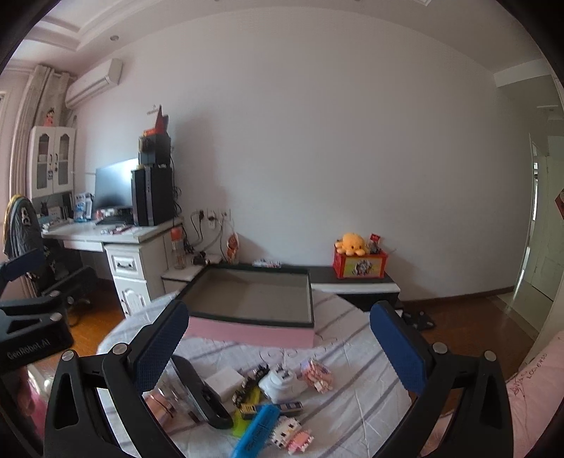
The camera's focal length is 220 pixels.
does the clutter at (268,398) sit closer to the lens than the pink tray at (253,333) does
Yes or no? Yes
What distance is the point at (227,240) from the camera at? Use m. 1.511 m, roughly.
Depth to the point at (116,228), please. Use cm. 112.6 cm from the camera.
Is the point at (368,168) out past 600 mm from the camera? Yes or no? Yes
